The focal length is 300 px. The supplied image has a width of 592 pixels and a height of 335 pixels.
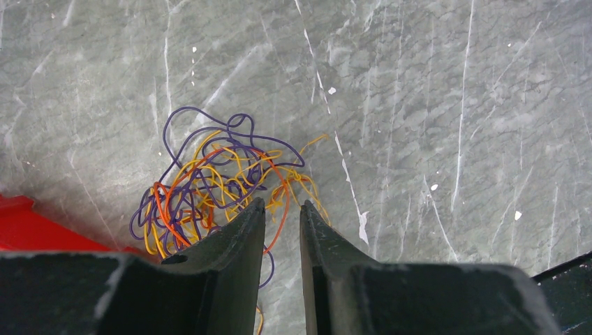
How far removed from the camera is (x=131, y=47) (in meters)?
0.25

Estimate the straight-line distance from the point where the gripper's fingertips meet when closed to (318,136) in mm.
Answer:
145

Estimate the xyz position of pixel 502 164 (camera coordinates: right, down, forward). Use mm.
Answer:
(221, -5, 319)

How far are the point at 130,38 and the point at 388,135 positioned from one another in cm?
24.7

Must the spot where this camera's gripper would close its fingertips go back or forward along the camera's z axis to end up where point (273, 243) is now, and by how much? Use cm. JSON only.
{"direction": "forward", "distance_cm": 12.8}

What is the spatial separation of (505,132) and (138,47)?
1.207ft

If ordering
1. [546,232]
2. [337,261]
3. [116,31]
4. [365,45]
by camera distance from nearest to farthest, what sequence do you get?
[337,261]
[116,31]
[365,45]
[546,232]

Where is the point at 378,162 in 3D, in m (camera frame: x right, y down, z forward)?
(0.081, -0.006, 0.294)

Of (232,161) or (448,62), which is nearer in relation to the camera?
(232,161)

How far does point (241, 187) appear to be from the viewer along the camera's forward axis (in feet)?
0.89

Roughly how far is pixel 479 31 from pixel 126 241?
0.40 metres

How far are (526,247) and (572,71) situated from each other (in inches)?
7.92

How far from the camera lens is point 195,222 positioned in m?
0.26

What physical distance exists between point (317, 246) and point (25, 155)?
0.28 m

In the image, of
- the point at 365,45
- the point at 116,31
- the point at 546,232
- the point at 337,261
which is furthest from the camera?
the point at 546,232

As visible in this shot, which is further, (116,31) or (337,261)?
(116,31)

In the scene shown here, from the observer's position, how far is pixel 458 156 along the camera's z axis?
1.015 feet

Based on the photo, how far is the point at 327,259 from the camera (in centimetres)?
7.6

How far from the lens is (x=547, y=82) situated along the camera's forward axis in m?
0.33

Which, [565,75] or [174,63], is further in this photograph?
[565,75]

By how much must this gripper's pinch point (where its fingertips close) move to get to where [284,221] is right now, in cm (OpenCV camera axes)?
(-0.4, 3.1, 13.1)

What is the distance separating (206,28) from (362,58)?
0.15 meters

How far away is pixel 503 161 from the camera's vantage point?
0.32 meters

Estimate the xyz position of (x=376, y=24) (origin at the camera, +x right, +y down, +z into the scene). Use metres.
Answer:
(0.079, -0.139, 0.289)

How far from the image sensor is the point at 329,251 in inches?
3.27

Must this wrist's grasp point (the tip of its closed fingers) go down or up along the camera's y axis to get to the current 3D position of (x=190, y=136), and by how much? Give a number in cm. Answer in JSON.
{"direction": "up", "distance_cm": 4.5}

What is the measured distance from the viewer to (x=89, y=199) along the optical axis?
9.88 inches
